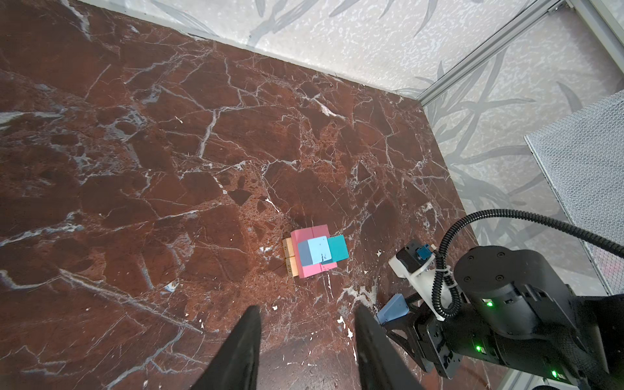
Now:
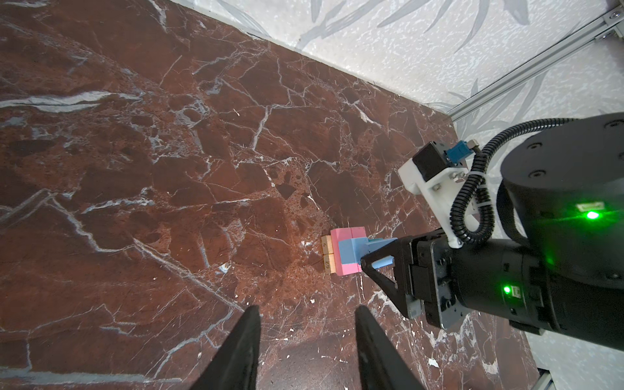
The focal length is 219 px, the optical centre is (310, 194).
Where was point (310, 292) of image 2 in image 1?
[272, 299]
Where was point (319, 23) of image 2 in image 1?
[267, 17]
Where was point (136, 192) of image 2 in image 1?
[60, 219]
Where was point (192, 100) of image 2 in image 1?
[126, 112]
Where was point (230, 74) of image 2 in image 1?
[170, 80]
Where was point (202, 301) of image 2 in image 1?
[146, 326]
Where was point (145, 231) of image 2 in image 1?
[74, 259]
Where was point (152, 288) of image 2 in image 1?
[85, 320]
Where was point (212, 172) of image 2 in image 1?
[152, 187]
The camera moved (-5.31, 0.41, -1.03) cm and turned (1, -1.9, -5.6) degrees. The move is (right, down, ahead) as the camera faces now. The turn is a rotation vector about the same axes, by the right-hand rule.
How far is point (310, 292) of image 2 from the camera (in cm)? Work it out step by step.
In image 1: (272, 299)
Lens distortion: small, but non-square pixels can throw off triangulation
Estimated depth ~ 29.7 cm
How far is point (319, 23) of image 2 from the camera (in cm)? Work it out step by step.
In image 1: (267, 17)
Lens distortion: small, but non-square pixels can throw off triangulation
Estimated depth ~ 42.2 cm
